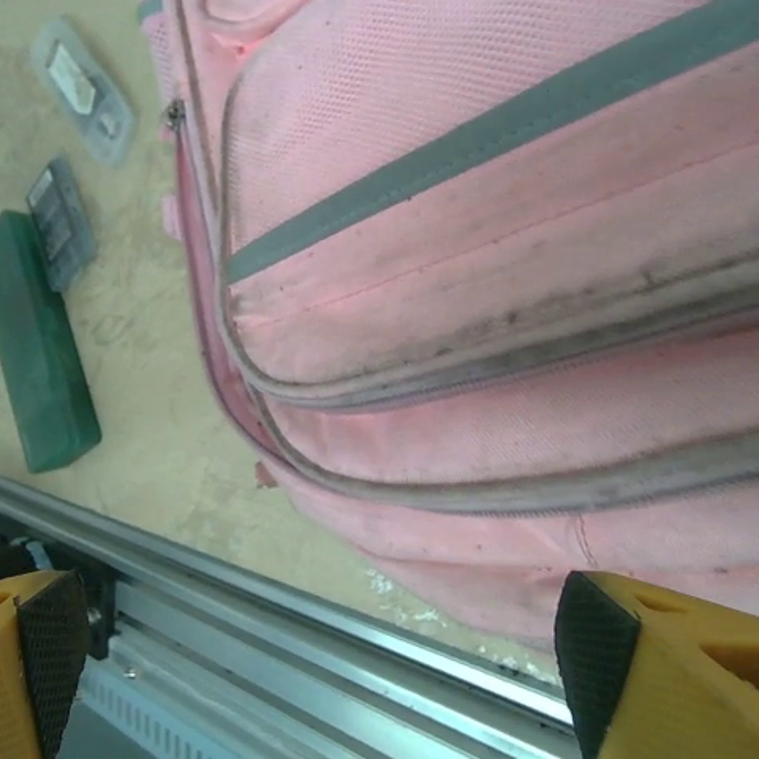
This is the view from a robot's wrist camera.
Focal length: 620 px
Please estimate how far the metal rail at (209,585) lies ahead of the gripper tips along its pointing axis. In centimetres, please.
The metal rail at (209,585): 22.1 centimetres.

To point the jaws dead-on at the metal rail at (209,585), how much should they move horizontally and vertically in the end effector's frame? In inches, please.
Move 2.9 inches left and 8.4 inches down.

